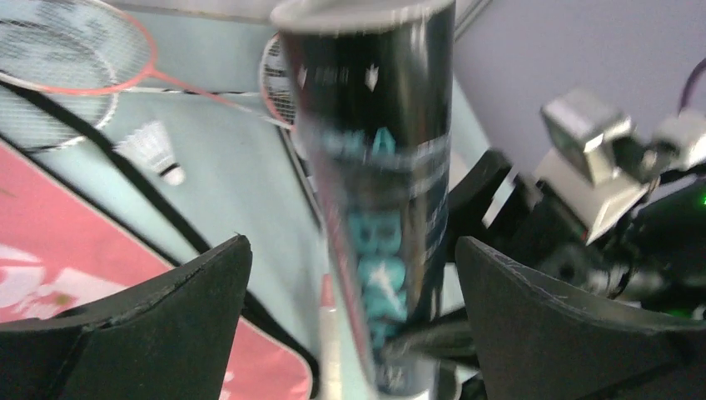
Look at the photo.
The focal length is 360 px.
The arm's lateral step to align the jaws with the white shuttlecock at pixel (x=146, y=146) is 25 centimeters left.
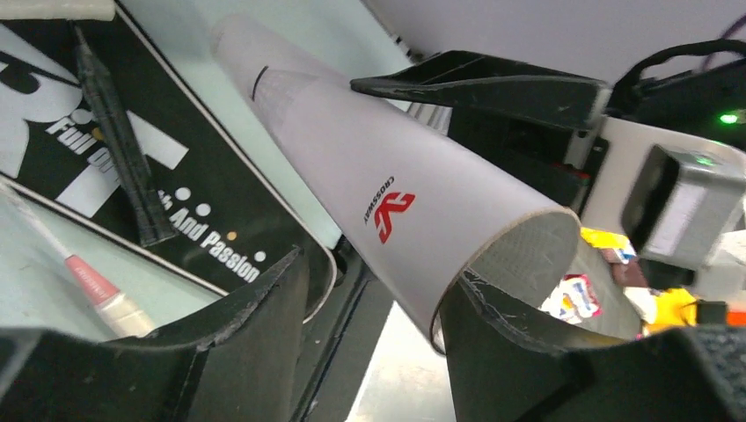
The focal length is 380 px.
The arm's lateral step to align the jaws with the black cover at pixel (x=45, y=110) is 28 centimeters left.
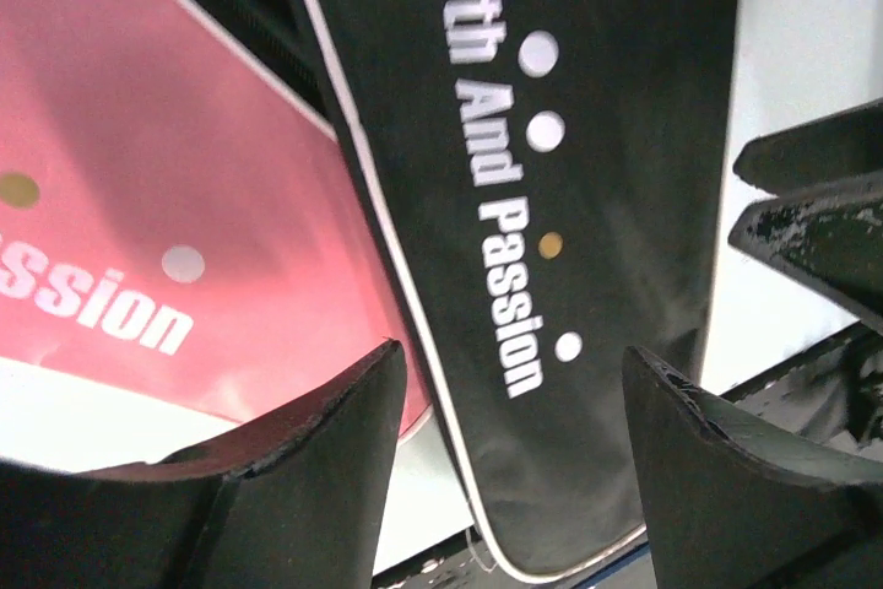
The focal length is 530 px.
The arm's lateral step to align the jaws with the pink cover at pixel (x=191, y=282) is 9 centimeters left.
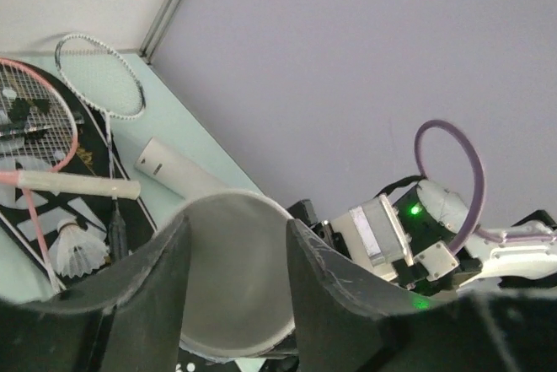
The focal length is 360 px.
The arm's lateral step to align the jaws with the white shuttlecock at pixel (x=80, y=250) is 22 centimeters left.
